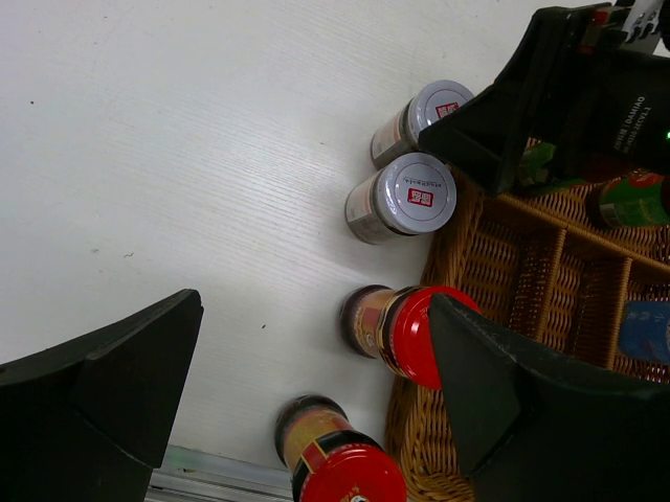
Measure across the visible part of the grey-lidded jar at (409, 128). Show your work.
True size ≈ 10.2 cm
Endpoints: (373, 162), (460, 83)
Size in pixels = √((460 − 373)² + (162 − 83)²) = 118 px
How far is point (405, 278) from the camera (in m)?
0.40
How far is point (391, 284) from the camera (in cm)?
39.7
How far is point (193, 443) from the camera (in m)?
0.34
